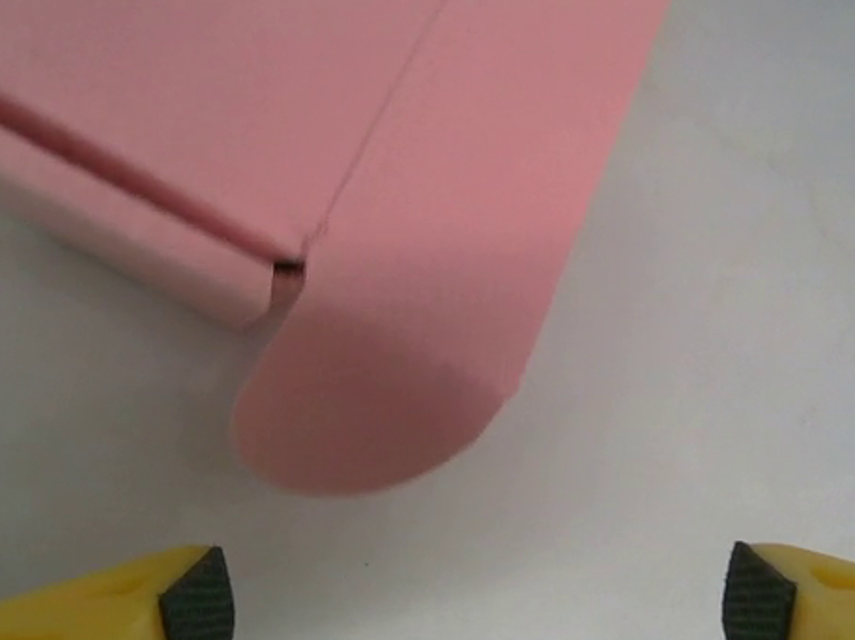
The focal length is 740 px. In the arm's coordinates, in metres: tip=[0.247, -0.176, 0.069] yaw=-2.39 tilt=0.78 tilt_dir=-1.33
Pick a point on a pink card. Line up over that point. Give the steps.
Pink card: pixel (360, 70)
Going straight down, the gripper lands at: (354, 544)
Offset right in the picture ≈ -0.013 m
Offset up in the picture ≈ 0.075 m
Picture right, in the arm's axes = (cos(yaw), sin(yaw)) = (cos(-2.39), sin(-2.39)) = (-0.731, -0.683)
Picture up, in the arm's axes = (-sin(yaw), cos(yaw)) = (0.683, -0.731)
Move = offset right × picture right + offset up × picture up = -0.013 × (-0.731, -0.683) + 0.075 × (0.683, -0.731) = (0.061, -0.046) m
Goal = tip + move = (0.247, -0.176) + (0.061, -0.046) = (0.308, -0.222) m
Distance to move = √(0.061² + (-0.046)²) = 0.076 m
Lined up already (within 0.02 m)? 0.076 ≥ 0.02, so no
